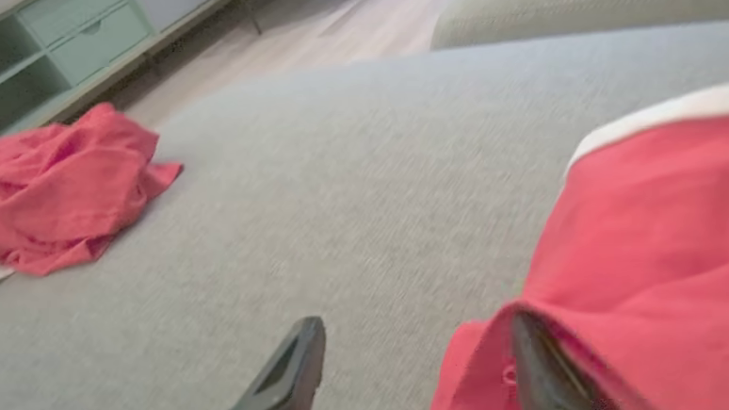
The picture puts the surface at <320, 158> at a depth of 29.8 centimetres.
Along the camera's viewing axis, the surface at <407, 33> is 161.3 centimetres out.
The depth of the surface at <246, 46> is 220.3 centimetres.
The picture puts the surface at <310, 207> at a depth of 25.8 centimetres.
